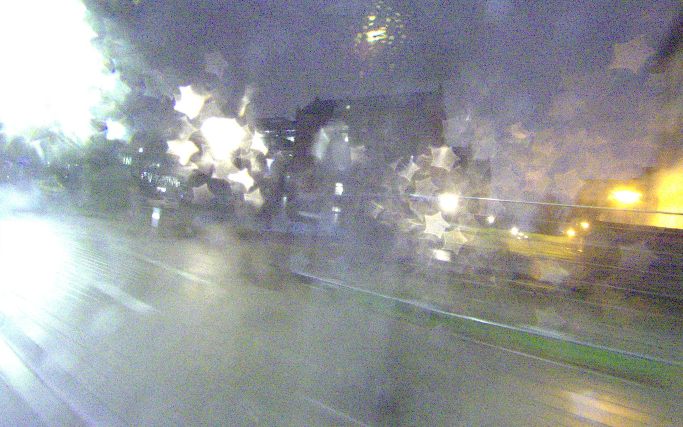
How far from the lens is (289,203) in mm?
57227

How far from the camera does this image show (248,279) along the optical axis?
847 cm

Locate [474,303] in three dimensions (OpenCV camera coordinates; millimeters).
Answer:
(2745, 1619, 7364)

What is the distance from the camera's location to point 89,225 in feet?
53.1

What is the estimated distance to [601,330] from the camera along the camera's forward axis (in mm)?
6109

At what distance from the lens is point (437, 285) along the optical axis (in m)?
9.42

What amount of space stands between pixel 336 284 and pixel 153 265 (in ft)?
14.1

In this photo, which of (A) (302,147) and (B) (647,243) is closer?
(B) (647,243)

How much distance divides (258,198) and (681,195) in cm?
5410

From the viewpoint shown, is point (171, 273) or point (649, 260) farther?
point (649, 260)

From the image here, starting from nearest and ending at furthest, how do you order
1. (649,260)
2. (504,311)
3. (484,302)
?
(504,311), (484,302), (649,260)

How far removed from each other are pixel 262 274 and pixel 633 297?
1116 cm

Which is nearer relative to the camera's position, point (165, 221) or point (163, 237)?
point (163, 237)

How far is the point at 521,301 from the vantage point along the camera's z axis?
833cm

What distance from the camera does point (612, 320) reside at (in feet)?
23.7

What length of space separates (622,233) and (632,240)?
316mm

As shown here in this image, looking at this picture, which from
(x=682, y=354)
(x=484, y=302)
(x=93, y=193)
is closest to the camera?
(x=682, y=354)

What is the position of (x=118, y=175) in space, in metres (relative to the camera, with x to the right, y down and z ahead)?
(-13.18, -2.71, 20.62)

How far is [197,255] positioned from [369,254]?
9747mm

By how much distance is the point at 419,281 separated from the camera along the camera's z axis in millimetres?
9777

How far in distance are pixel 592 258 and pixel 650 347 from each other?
703 cm

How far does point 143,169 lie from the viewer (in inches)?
2642

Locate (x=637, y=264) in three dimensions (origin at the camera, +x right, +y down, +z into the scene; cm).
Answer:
(906, 124, 1082)
